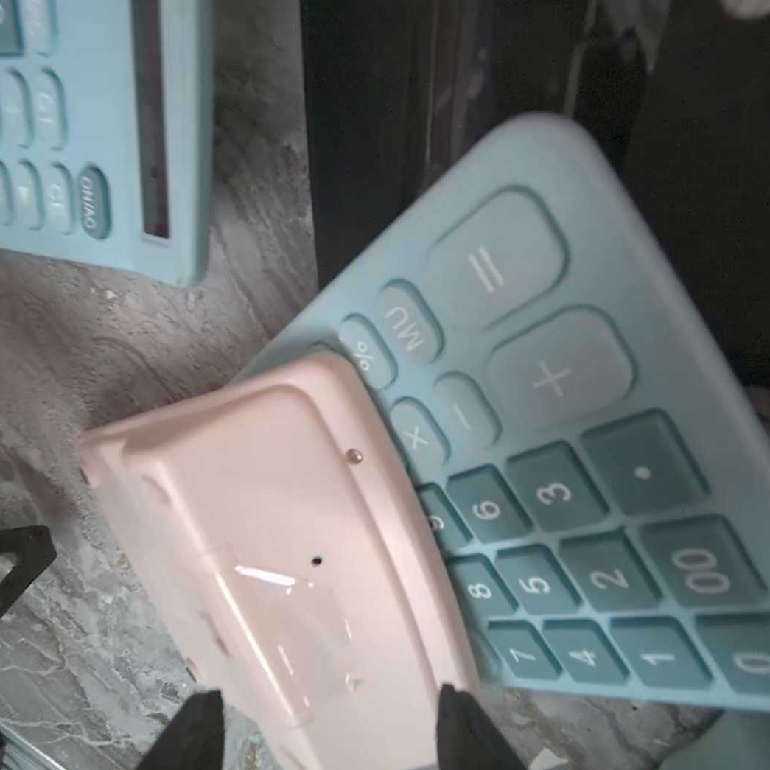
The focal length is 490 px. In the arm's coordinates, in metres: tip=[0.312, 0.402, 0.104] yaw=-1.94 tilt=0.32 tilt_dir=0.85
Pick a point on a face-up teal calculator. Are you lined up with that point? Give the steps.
Face-up teal calculator: pixel (596, 474)
Spot straight below the gripper: (370, 622)
Error right in the image: about 0.043 m
Error up in the image: about 0.041 m
Image right, in the arm's axes = (cos(yaw), sin(yaw)) = (cos(-1.94), sin(-1.94)) = (-0.361, -0.933)
Image up, in the arm's axes = (-sin(yaw), cos(yaw)) = (0.933, -0.361)
Move = error right * image right + error up * image up = 0.043 * (-0.361, -0.933) + 0.041 * (0.933, -0.361) = (0.023, -0.055) m
Target = tip + move = (0.312, 0.402) + (0.023, -0.055) = (0.335, 0.347) m
Distance to move = sqrt(0.023^2 + (-0.055)^2) = 0.060 m
Lined up (within 0.02 m)? 0.060 >= 0.02, so no
